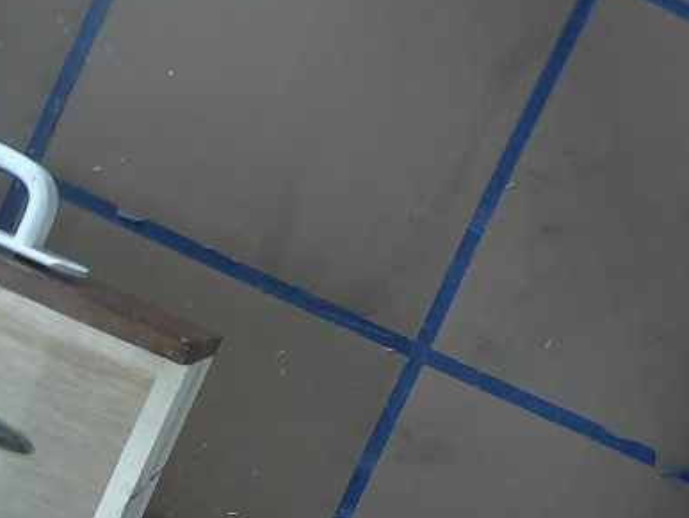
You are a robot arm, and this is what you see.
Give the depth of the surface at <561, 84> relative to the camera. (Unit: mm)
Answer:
Along the camera's viewing axis, the surface at <561, 84> is 471 millimetres out.
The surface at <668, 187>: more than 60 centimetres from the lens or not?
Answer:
No
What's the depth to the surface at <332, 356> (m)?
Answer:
Along the camera's viewing axis, the surface at <332, 356> is 0.474 metres out.
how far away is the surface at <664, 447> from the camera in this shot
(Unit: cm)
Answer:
From the viewpoint of this photo, the surface at <664, 447> is 47.1 centimetres away.
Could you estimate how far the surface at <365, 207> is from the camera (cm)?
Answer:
In this image, the depth of the surface at <365, 207> is roughly 47.3 centimetres.
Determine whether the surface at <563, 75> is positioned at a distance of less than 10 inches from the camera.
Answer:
No
